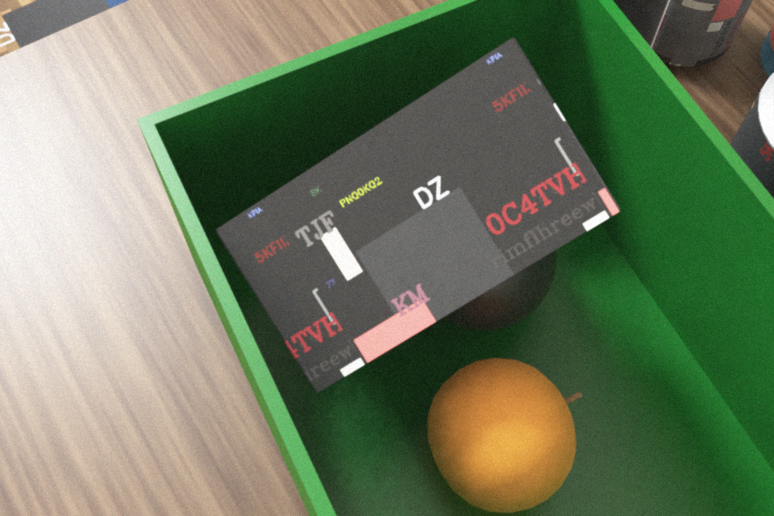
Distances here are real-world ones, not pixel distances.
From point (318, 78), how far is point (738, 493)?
0.259m

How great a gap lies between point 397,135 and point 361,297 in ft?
0.197

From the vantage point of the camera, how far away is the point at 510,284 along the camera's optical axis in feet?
1.286

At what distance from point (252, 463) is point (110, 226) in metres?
0.148

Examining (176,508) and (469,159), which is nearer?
(469,159)

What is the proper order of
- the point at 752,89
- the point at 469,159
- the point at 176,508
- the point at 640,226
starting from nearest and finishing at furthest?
1. the point at 469,159
2. the point at 176,508
3. the point at 640,226
4. the point at 752,89

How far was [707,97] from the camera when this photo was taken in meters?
0.510

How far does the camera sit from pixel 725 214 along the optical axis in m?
0.363

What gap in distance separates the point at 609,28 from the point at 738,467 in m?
0.203

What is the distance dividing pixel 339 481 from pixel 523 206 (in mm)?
162

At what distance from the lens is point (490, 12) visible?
1.300ft

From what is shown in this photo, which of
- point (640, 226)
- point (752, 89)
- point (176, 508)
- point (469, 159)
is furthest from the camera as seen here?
point (752, 89)

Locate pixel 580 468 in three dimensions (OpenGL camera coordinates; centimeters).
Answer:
(8.7, -9.5, -41.1)

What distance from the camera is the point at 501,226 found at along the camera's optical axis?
323 millimetres

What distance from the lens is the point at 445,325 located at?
443 millimetres

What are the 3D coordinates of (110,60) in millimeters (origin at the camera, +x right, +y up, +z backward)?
(-158, 113, -522)

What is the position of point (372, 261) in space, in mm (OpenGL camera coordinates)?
(-5, -1, -330)

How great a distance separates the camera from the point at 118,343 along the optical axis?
1.448 feet

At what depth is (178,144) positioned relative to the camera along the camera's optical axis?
0.372m

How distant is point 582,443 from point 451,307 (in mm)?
129

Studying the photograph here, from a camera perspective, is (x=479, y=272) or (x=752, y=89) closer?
(x=479, y=272)

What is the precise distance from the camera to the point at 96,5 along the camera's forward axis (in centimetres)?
144.9
